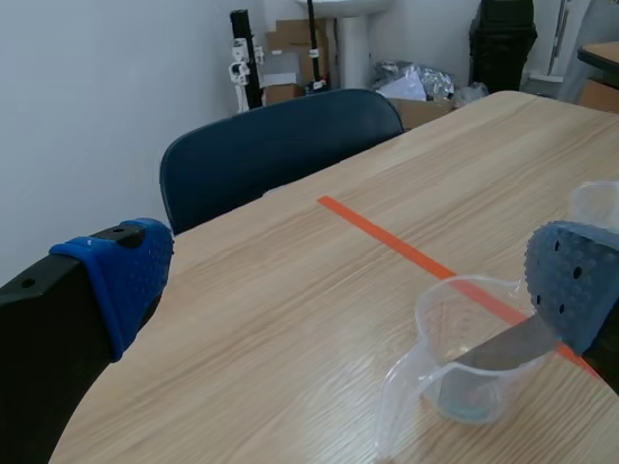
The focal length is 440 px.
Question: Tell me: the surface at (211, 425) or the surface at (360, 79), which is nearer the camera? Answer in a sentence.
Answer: In the depth comparison of the surface at (211, 425) and the surface at (360, 79), the closer one is the surface at (211, 425).

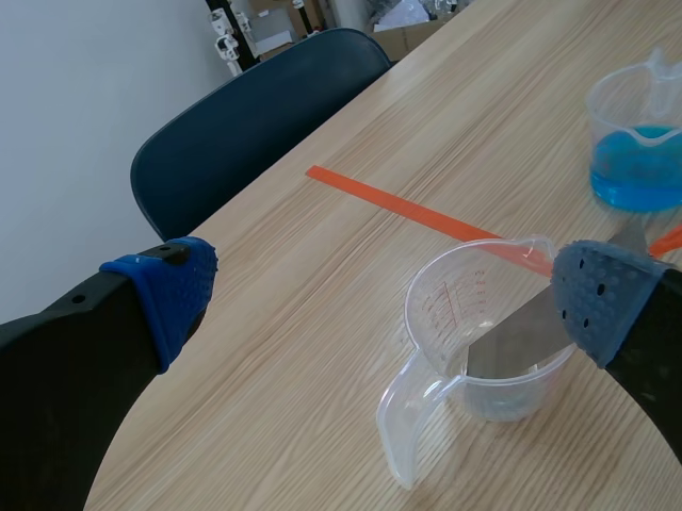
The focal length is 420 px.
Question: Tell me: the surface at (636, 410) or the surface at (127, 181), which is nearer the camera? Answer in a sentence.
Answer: In the depth comparison of the surface at (636, 410) and the surface at (127, 181), the closer one is the surface at (636, 410).

